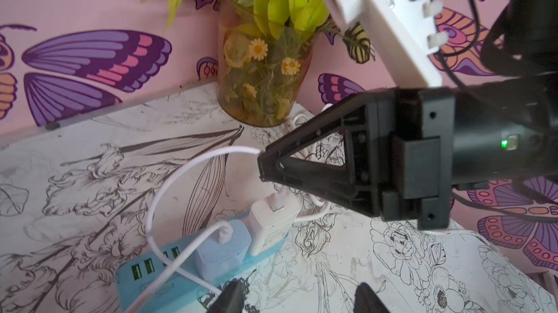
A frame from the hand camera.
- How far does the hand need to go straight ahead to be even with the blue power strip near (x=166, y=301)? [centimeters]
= 5.7
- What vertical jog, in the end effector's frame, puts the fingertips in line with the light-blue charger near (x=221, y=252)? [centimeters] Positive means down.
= 5.3
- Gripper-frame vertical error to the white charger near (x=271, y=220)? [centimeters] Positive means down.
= 3.9
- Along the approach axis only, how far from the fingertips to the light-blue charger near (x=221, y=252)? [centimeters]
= 7.3
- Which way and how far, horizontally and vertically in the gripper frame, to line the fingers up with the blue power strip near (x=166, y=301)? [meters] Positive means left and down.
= 0.111, 0.089
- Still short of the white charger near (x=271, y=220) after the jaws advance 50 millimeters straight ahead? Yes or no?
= yes
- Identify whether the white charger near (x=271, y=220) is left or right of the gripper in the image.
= left
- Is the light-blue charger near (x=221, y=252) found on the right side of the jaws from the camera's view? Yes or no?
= no
